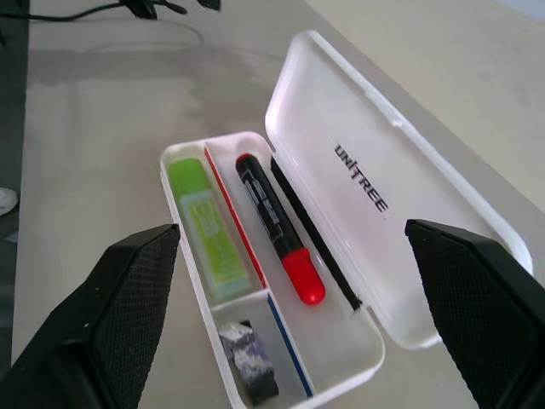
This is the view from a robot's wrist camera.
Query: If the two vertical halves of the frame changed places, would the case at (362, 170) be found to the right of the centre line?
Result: No.
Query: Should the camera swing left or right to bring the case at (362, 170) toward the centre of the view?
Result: Right.
